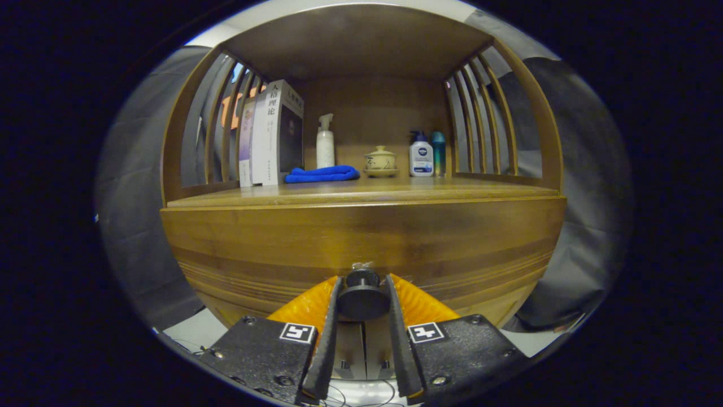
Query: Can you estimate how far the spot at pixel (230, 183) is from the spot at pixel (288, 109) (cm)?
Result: 21.9 centimeters
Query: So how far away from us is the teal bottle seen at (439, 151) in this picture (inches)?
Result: 17.6 inches
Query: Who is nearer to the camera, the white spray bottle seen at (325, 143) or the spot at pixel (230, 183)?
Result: The spot at pixel (230, 183)
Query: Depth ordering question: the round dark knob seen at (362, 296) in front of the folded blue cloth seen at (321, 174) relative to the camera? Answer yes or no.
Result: Yes
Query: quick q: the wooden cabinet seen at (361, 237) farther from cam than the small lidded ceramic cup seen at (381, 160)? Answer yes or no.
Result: No
